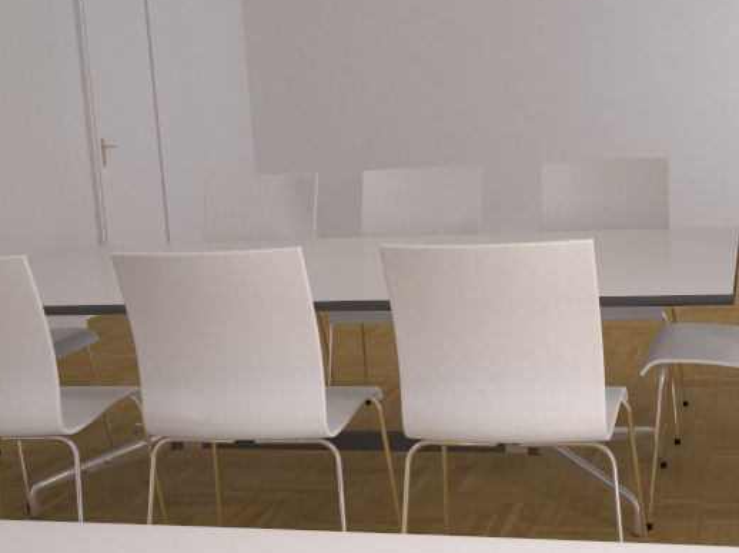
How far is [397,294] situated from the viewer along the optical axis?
285 cm

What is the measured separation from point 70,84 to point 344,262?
3822mm

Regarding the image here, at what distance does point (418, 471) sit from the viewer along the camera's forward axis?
4.17 meters

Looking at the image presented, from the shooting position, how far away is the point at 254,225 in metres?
5.06

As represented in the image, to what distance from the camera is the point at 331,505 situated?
3907mm

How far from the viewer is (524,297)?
2.74m

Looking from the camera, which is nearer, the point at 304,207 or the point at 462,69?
the point at 304,207

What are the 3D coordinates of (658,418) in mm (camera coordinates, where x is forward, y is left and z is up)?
(3443, -794, -390)

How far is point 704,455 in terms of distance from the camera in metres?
4.08

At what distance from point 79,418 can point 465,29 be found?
248 inches

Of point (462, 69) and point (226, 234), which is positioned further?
point (462, 69)

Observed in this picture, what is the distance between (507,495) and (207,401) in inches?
47.3

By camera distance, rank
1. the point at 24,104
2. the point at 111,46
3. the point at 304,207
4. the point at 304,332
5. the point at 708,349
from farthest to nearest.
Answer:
the point at 111,46, the point at 24,104, the point at 304,207, the point at 708,349, the point at 304,332

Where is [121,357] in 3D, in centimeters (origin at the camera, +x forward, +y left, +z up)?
(629, 121, -39)

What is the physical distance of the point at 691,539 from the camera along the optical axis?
3.39 meters

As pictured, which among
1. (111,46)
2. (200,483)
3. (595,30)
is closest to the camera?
(200,483)

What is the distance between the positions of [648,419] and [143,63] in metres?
4.66

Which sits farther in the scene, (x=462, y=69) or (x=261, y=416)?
(x=462, y=69)

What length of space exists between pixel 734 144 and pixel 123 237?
4.19 meters

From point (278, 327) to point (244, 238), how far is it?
2.15 meters

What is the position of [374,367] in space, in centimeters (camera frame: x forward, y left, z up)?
(567, -2, -40)

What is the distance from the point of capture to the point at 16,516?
4.05 metres

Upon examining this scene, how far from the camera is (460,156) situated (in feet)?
30.5
